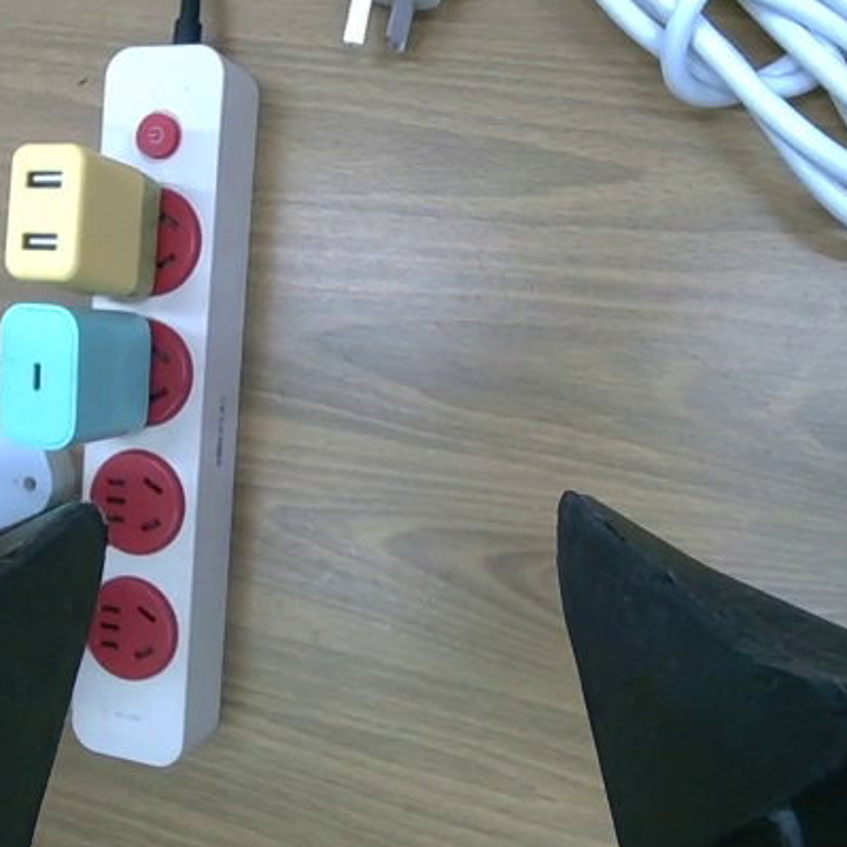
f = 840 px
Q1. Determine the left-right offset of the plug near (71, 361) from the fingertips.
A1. 7.7 cm to the left.

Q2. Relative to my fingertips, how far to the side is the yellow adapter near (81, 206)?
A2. For the yellow adapter near (81, 206): 7.3 cm to the left.

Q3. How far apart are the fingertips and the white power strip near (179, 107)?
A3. approx 18.6 cm

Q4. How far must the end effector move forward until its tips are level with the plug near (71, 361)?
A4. About 8.5 cm, forward only.

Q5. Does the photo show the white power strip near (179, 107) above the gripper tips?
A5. Yes.

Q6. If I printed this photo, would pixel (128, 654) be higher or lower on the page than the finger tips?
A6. In the photo, pixel (128, 654) appears lower than the finger tips.

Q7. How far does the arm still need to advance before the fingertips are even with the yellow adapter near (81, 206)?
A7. Roughly 11.8 cm ahead of the tips.

